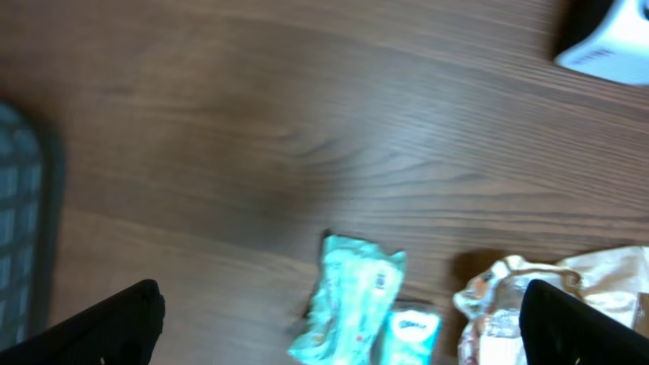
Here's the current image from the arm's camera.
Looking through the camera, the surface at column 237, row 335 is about 33.3 cm away.
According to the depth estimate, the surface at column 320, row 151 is 30.7 cm from the camera.
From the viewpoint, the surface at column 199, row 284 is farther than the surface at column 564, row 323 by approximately 25.5 cm.
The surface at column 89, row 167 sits 30.6 cm from the camera.
